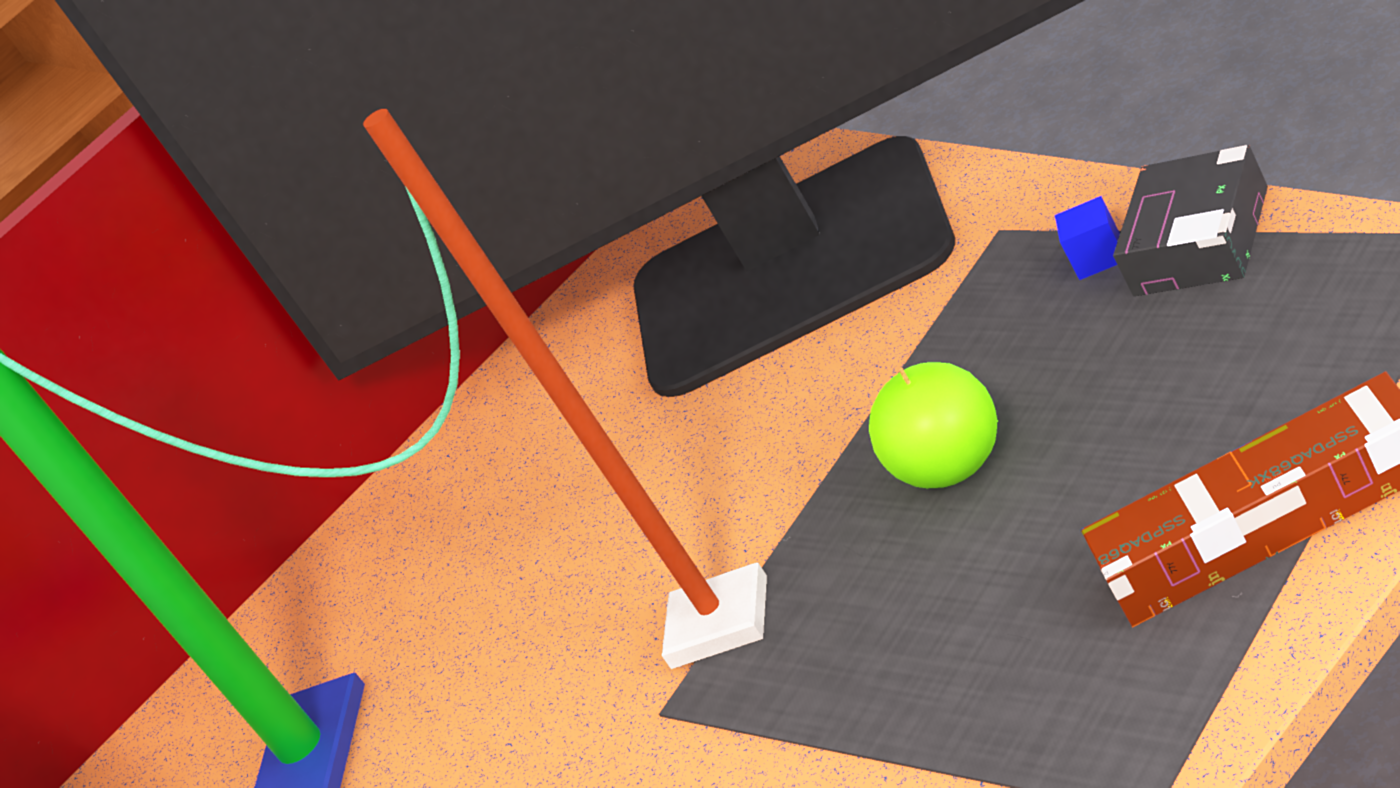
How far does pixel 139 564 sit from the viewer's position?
54.24 inches

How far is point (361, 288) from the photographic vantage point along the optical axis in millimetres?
1618

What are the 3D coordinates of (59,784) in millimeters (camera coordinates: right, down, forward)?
(-415, 253, 1602)

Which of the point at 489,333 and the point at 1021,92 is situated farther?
the point at 1021,92

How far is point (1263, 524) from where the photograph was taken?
121.4cm

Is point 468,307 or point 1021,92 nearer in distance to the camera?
point 468,307

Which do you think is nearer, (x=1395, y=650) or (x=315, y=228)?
(x=315, y=228)

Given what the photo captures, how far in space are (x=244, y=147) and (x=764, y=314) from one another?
13.67 inches

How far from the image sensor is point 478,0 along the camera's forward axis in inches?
59.67

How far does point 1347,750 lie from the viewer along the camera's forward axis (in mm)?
1958

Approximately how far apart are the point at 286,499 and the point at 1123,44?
60.75 inches

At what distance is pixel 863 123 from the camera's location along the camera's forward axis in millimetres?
3068

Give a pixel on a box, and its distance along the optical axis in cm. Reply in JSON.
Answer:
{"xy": [1191, 221], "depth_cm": 140.9}

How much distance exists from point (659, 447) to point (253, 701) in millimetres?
303

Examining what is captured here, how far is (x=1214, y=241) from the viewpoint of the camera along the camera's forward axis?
1.391 m

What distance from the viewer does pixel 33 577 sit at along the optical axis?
1566mm

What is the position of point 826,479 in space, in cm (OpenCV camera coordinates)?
(7.4, 5.0, 145.1)

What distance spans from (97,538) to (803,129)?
521 millimetres
